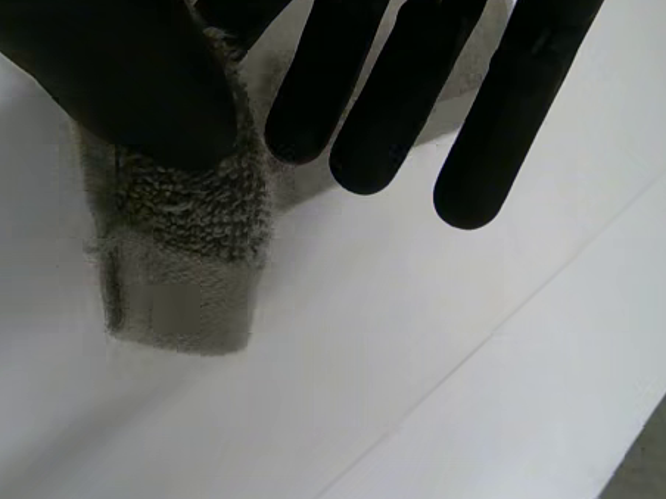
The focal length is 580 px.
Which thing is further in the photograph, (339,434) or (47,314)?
(339,434)

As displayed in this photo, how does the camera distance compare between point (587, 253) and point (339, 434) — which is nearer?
point (339, 434)

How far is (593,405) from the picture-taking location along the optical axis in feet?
1.215

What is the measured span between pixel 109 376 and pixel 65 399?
0.016 meters

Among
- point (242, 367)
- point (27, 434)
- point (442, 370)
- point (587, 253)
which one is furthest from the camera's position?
point (587, 253)

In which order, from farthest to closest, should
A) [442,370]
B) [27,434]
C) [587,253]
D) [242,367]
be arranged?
[587,253]
[442,370]
[242,367]
[27,434]

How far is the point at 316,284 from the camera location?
10.17 inches

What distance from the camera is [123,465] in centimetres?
20.2

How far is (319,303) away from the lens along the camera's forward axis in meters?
0.258

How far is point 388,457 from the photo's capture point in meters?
0.272

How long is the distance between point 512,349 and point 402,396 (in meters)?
0.083

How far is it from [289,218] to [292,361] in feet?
0.199

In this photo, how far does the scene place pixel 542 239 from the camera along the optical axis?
1.182 feet

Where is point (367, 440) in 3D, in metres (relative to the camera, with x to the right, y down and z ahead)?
(0.015, 0.085, 0.266)

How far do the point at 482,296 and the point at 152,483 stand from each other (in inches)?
7.61

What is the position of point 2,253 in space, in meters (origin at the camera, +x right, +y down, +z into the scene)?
(-0.110, 0.002, 0.185)

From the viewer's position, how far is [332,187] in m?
0.270

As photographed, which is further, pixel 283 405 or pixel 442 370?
pixel 442 370

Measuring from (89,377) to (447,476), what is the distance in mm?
180

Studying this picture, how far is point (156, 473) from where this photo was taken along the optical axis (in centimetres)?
20.9

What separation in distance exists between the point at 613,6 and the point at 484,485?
0.374 metres

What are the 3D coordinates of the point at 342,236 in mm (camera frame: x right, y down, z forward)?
(4, -6, 270)

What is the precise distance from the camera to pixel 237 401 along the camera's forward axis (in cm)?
23.0
